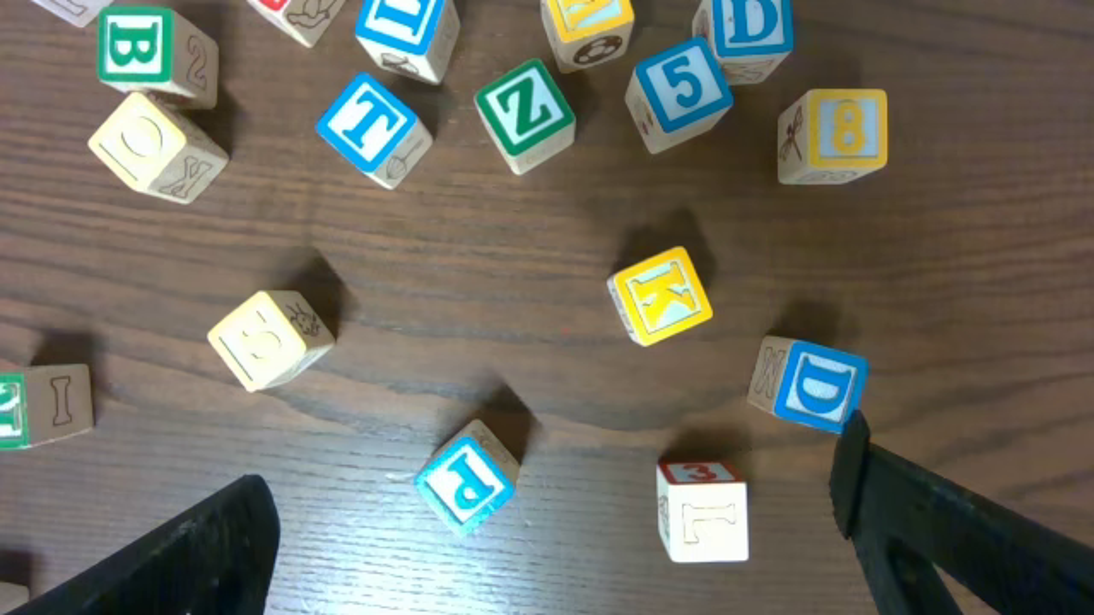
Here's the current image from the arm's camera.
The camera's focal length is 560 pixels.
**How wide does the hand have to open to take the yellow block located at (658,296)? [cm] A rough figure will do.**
3

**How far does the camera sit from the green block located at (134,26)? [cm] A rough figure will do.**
22

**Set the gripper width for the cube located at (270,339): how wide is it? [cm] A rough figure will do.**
4

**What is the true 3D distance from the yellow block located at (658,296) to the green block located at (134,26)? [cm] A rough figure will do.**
23

